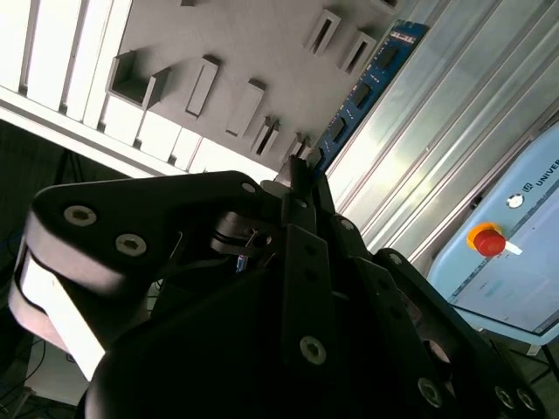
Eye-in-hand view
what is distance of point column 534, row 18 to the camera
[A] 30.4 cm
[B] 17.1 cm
A
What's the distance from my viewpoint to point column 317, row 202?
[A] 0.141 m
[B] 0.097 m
A
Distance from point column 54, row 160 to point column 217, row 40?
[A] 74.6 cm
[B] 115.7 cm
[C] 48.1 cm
B
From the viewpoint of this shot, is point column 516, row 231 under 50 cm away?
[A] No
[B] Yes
B
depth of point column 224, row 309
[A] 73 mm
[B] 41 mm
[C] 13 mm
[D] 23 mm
A
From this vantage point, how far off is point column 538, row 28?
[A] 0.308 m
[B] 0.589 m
A
